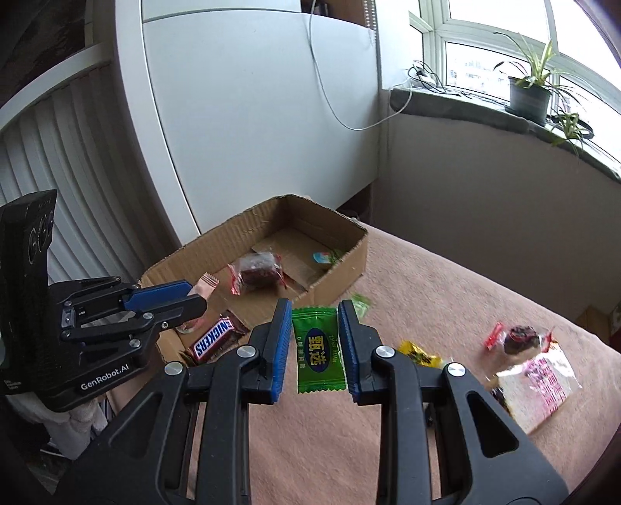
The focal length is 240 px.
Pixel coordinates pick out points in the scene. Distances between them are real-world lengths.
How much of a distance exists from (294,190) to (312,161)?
0.266 ft

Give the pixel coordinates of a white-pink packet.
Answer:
(540, 381)

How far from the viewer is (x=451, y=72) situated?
0.89 m

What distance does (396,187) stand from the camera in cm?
75.8

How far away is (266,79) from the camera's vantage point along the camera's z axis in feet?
1.10

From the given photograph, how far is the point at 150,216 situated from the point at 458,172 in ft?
2.54

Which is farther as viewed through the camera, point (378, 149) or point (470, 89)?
point (470, 89)

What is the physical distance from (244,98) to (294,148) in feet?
0.52

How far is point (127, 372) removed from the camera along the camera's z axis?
0.255 ft

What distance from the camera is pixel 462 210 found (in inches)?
24.44

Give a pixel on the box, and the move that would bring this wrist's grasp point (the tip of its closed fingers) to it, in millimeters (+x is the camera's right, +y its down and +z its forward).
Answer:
(338, 272), offset (26, -9, 116)

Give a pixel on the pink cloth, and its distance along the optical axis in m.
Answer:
(446, 280), 0.277 m

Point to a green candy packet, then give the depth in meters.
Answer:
(318, 346), 0.109 meters

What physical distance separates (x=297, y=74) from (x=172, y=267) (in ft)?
1.32

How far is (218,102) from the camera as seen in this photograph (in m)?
0.30

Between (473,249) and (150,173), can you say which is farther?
(473,249)

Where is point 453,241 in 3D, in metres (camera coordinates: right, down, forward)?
(0.470, -0.014, 0.698)

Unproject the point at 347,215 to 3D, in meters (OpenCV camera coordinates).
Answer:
(0.123, -0.106, 0.822)

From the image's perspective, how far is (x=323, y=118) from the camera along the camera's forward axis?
19.01 inches

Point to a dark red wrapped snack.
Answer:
(520, 338)

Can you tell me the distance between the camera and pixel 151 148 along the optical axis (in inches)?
9.67

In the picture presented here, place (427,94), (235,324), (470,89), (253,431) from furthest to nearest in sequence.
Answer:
(470,89) → (427,94) → (235,324) → (253,431)
